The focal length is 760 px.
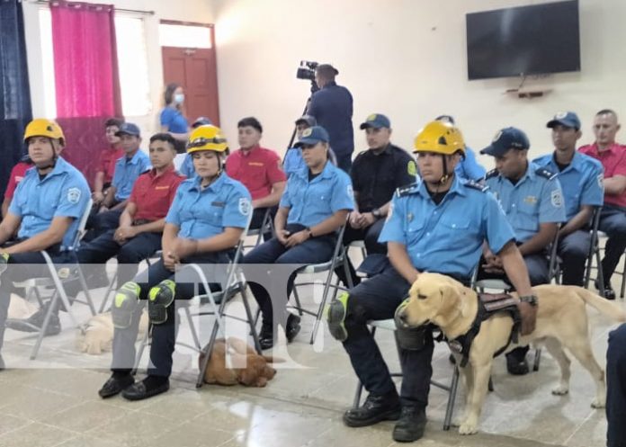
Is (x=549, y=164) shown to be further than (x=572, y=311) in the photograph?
Yes

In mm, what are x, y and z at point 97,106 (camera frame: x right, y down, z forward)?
(-2405, -1306, 8445)

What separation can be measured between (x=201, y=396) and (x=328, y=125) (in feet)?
11.9

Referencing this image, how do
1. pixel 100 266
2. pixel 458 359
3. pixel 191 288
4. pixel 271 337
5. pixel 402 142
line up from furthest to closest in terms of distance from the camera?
pixel 402 142, pixel 100 266, pixel 271 337, pixel 191 288, pixel 458 359

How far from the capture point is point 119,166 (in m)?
5.82

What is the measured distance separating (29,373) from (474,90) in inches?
228

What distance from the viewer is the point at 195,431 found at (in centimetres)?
302

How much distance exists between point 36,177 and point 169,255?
1242mm

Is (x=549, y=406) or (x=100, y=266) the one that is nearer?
(x=549, y=406)

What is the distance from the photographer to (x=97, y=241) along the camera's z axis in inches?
187

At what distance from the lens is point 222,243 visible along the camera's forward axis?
12.0 ft

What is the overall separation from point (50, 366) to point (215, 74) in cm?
689

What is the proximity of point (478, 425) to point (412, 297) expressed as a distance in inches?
22.9

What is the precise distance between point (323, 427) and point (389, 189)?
6.50ft

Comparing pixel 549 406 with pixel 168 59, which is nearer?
pixel 549 406

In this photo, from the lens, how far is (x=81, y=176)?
4312mm

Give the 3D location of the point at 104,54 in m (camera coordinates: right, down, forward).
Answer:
(-2.34, -1.90, 8.51)

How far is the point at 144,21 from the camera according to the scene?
9.05 m

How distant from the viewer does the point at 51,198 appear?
14.0 feet

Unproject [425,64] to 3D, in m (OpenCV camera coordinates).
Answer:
(1.26, -1.78, 8.45)

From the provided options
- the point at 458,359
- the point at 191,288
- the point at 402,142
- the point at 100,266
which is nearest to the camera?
the point at 458,359

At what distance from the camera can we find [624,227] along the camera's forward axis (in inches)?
183

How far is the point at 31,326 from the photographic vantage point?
4469mm
